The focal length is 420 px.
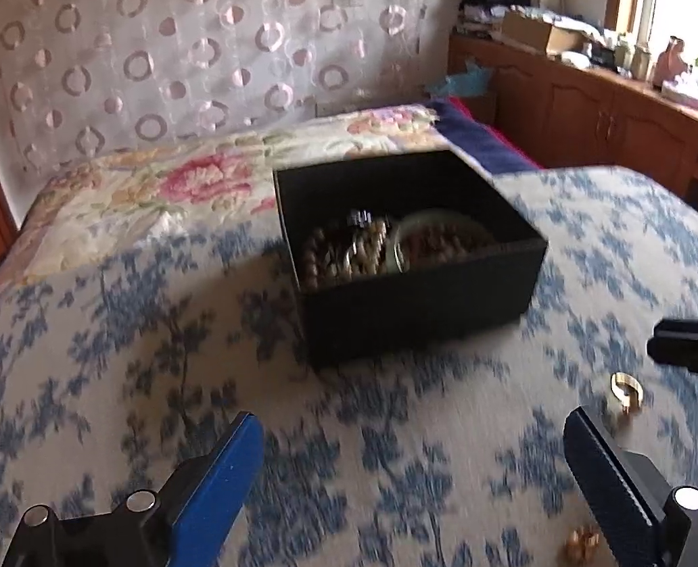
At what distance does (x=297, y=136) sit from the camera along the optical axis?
49.56 inches

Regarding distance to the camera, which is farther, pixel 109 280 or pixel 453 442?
pixel 109 280

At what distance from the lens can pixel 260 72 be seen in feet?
6.002

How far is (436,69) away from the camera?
206.0 centimetres

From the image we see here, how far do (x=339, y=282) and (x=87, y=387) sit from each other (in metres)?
0.170

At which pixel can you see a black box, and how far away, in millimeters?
(416,309), 199 millimeters

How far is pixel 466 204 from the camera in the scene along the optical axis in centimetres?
27.0

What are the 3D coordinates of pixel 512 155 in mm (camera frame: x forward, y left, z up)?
(1098, -461, 377)

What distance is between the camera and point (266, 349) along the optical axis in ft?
0.743

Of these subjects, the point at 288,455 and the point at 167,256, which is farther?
the point at 167,256

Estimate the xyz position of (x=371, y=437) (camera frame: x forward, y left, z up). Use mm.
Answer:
(181, -9, -70)

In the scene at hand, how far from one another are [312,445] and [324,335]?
0.052m

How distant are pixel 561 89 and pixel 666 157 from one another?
549mm

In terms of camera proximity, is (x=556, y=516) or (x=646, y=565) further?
(x=556, y=516)

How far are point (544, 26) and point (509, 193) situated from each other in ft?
5.157

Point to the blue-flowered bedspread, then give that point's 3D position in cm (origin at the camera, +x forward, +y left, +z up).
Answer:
(349, 491), at (16.1, 0.2, -8.8)

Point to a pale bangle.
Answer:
(437, 234)

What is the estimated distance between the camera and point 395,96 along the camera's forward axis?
82.25 inches

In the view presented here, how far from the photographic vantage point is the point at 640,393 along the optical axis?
17.7 centimetres

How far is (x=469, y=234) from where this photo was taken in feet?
0.838

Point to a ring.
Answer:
[626,393]
